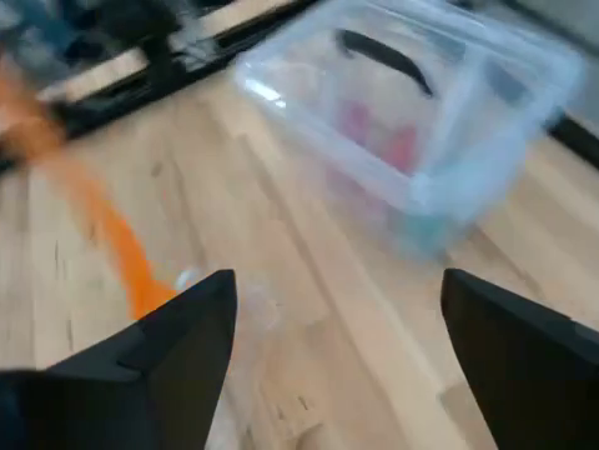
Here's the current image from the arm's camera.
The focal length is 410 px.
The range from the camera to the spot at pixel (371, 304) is 391 millimeters.
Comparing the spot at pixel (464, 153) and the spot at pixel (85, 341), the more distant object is the spot at pixel (85, 341).
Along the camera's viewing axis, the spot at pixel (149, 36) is 580 millimeters out.
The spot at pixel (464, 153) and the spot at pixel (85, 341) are 423 millimeters apart.
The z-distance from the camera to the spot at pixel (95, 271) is 493 millimeters.
